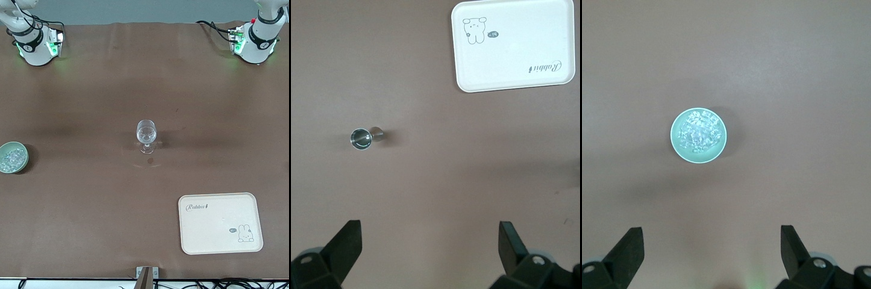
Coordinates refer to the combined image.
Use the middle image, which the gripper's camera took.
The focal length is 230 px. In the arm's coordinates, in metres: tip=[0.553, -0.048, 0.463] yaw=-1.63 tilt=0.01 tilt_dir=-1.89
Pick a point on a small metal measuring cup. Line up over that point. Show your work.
Small metal measuring cup: pixel (362, 138)
Where the gripper would land: (438, 154)
Gap right in the picture ~ -0.167 m
Gap up in the picture ~ 0.052 m
Picture right, in the arm's axes = (cos(yaw), sin(yaw)) = (cos(-1.63), sin(-1.63)) = (-0.059, -0.998)
Picture up, in the arm's axes = (-sin(yaw), cos(yaw)) = (0.998, -0.059)
Move = gap right * picture right + gap up * picture up = -0.167 * (-0.059, -0.998) + 0.052 * (0.998, -0.059) = (0.062, 0.164) m
Target = tip + move = (0.553, -0.048) + (0.062, 0.164) = (0.615, 0.116) m
Distance to move = sqrt(0.062**2 + 0.164**2) = 0.175 m
Lined up already (within 0.02 m)? 0.175 >= 0.02, so no
